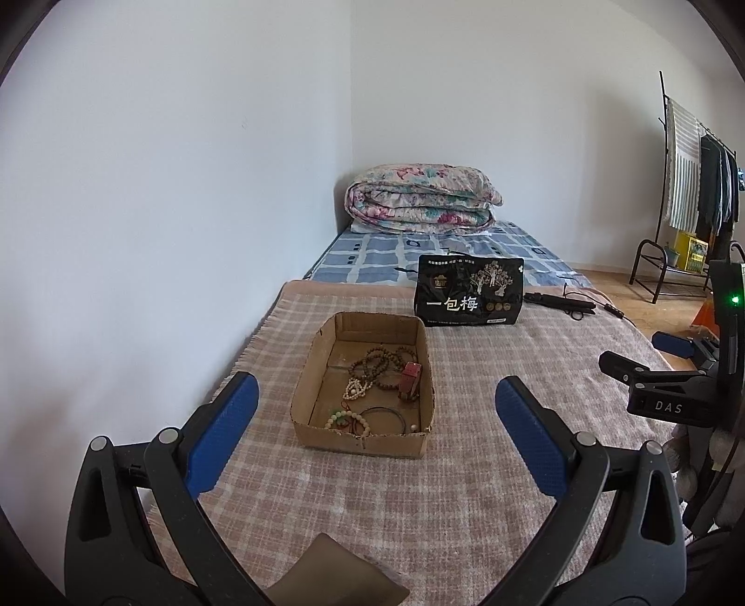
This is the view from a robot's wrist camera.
* **width (the black snack bag at pixel [459, 289]):** 6 inches.
* **the black snack bag at pixel [459, 289] z-depth:** 23 inches.
* **closest between the shallow cardboard box at pixel [348, 335] and the floral quilt at pixel [391, 198]:** The shallow cardboard box.
* **dist the floral quilt at pixel [391, 198] to the black snack bag at pixel [459, 289]:** 32 inches.
